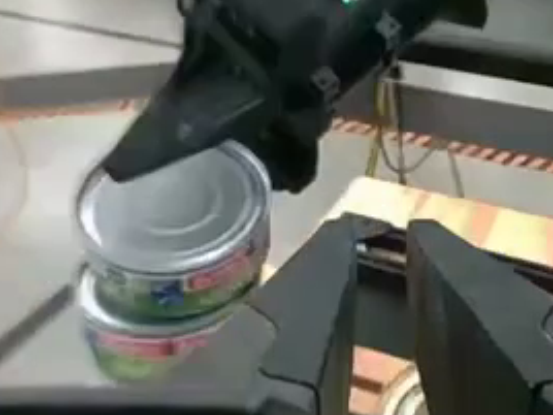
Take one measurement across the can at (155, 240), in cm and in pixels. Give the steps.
Physical span ≈ 7.4 cm
Endpoints: (88, 255), (267, 217)
Apparent span = √((267 − 88)² + (255 − 217)²) = 183 px
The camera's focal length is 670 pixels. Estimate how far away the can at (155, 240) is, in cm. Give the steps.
Distance = focal length × physical span ÷ apparent span = 670 × 7.4 ÷ 183 = 27.1 cm
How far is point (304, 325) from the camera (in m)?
0.068
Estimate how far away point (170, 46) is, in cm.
361.0
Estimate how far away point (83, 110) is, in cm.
293.0
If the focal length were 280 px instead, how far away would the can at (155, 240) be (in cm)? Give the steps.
Distance = focal length × physical span ÷ apparent span = 280 × 7.4 ÷ 183 = 11.3 cm
